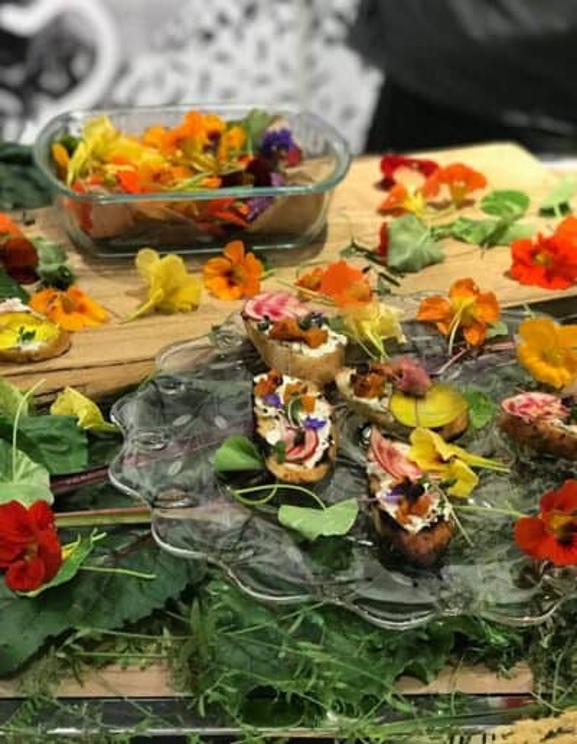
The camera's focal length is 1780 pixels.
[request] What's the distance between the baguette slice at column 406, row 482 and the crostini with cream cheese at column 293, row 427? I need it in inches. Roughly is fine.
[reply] 3
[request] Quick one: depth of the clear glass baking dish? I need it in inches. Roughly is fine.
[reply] 43
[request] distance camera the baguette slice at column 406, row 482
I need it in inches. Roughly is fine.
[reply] 35
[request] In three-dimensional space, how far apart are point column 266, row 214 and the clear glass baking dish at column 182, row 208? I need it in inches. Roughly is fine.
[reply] 2
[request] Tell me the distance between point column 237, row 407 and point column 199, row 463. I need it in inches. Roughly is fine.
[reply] 2
